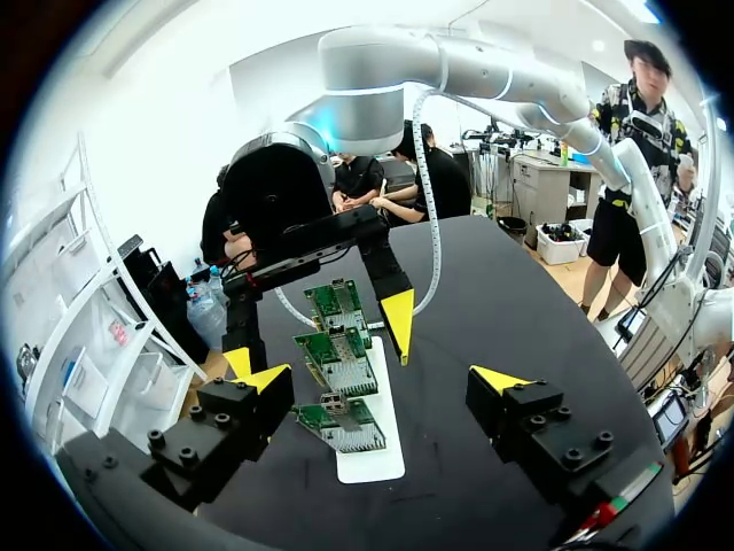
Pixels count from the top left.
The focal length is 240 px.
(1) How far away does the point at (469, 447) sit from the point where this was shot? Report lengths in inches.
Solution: The camera is 8.8 inches from the point at (469, 447).
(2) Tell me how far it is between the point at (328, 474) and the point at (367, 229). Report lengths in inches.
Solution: 11.2 inches or so.
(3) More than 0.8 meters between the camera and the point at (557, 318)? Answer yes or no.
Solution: no
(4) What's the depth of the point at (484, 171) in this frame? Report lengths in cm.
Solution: The point at (484, 171) sits about 222.6 centimeters away.
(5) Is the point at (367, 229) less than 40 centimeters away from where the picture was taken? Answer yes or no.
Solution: yes
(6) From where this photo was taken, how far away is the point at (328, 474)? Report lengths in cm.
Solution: That's 22.1 centimeters.
